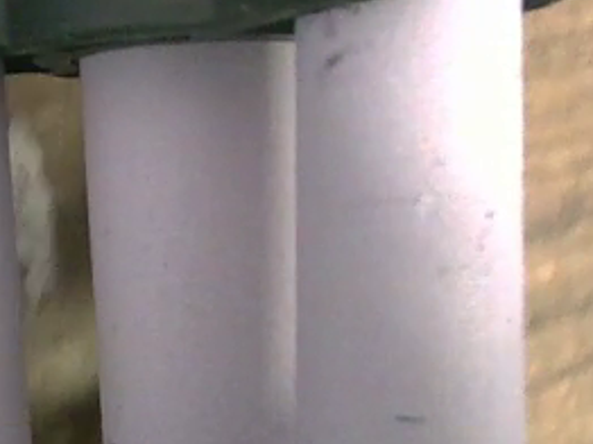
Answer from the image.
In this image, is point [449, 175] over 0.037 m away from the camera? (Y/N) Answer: Y.
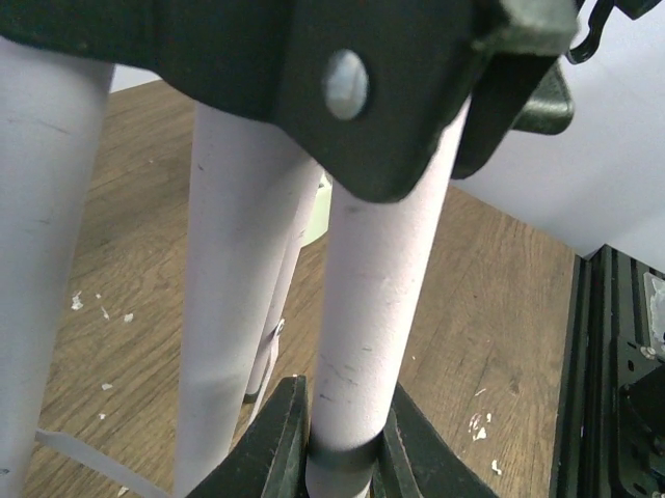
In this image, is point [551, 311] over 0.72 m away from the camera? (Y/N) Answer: N.
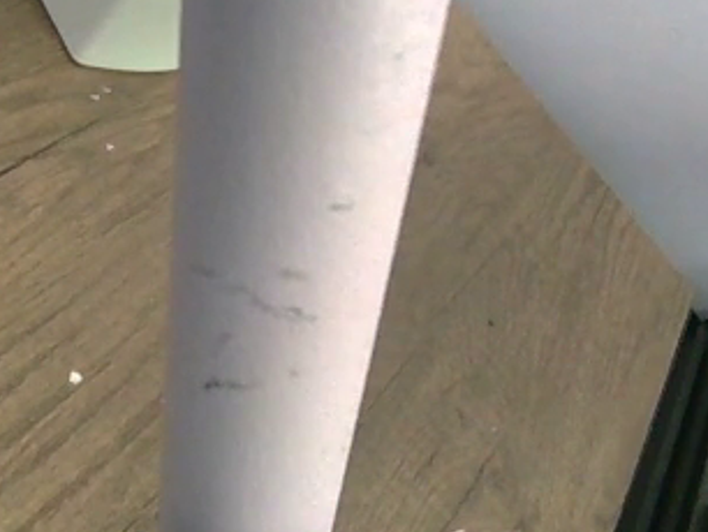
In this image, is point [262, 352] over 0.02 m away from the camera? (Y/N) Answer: Y.
